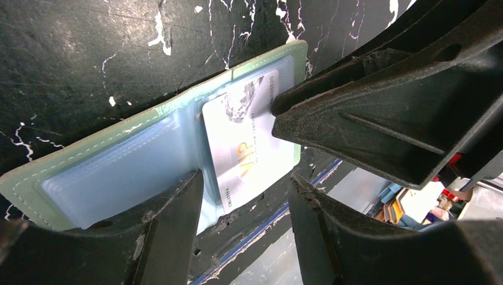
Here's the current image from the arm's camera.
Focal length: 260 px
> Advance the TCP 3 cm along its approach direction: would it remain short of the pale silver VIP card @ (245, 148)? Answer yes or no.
No
